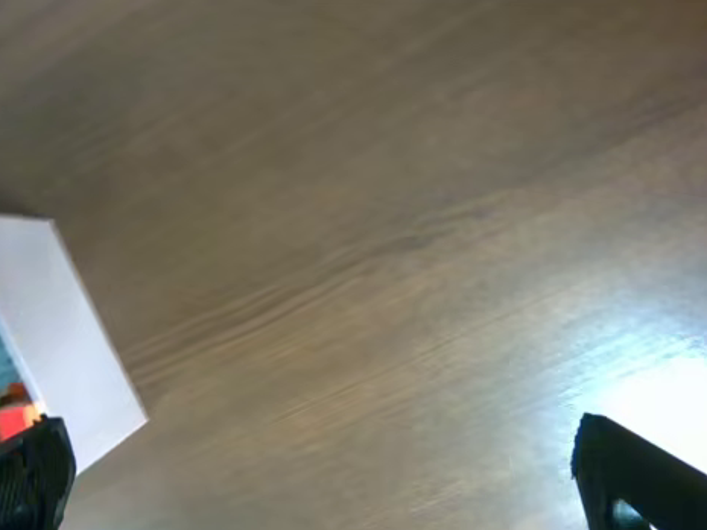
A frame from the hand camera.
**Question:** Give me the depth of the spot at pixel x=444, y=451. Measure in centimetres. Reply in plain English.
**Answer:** The range from the camera to the spot at pixel x=444, y=451 is 38.0 centimetres.

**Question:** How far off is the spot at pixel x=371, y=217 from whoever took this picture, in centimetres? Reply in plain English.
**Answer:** The camera's distance to the spot at pixel x=371, y=217 comes out to 37.8 centimetres.

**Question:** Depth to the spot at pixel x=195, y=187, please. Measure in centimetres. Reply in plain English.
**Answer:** The spot at pixel x=195, y=187 lies at roughly 38.1 centimetres from the camera.

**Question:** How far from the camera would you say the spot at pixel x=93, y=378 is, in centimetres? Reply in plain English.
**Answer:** From where the picture was taken, the spot at pixel x=93, y=378 is about 34.3 centimetres away.

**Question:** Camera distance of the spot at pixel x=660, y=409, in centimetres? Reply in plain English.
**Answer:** The spot at pixel x=660, y=409 sits 37.5 centimetres from the camera.

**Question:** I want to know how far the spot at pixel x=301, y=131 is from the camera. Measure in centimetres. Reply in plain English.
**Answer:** Seen from the camera, the spot at pixel x=301, y=131 lies at a depth of 37.8 centimetres.

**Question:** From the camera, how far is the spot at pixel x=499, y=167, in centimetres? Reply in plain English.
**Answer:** The camera sees the spot at pixel x=499, y=167 at a depth of 37.5 centimetres.

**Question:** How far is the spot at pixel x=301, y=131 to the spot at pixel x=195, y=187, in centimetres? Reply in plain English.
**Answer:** Measured in 3D, the distance from the spot at pixel x=301, y=131 to the spot at pixel x=195, y=187 is 9.5 centimetres.

